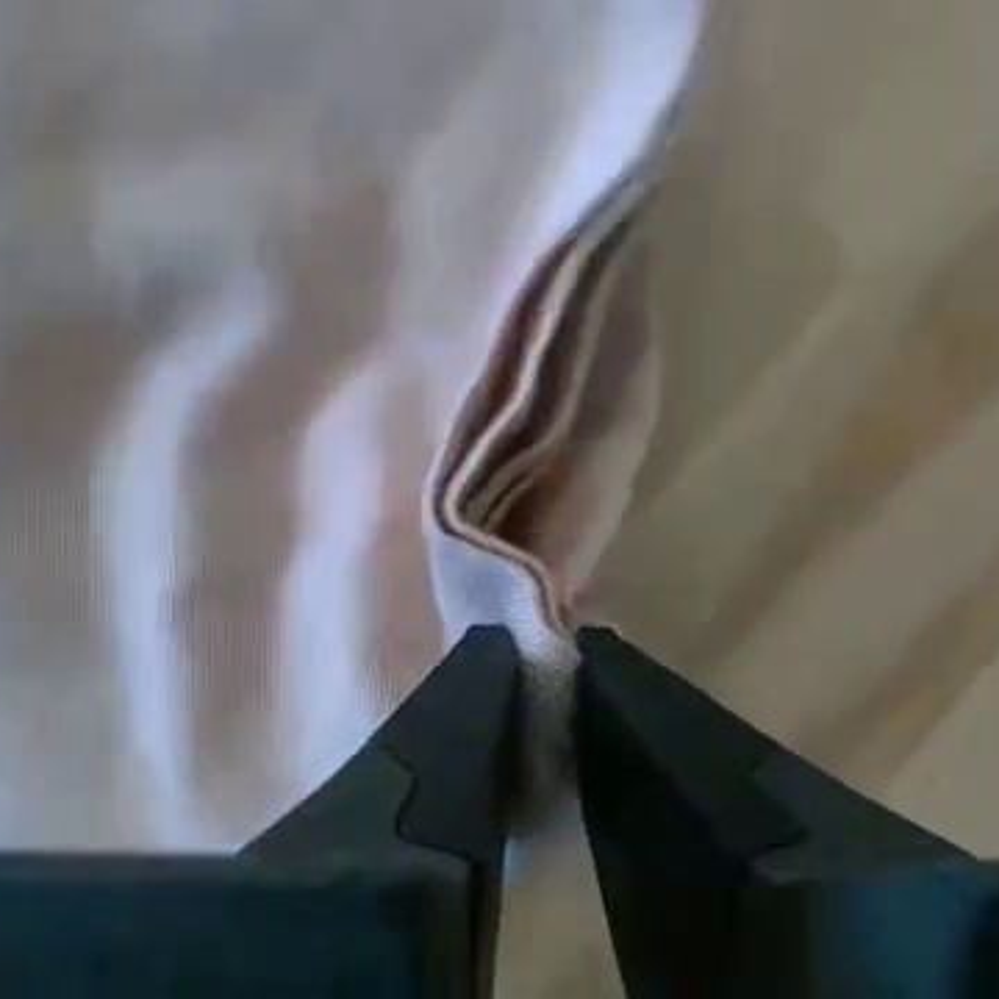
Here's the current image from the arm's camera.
As far as I can tell, the beige-pink cloth napkin seen at (278, 417) is 142 mm from the camera.
Compared with the fingertips, the beige-pink cloth napkin seen at (278, 417) sits off to the side by 37 mm left.
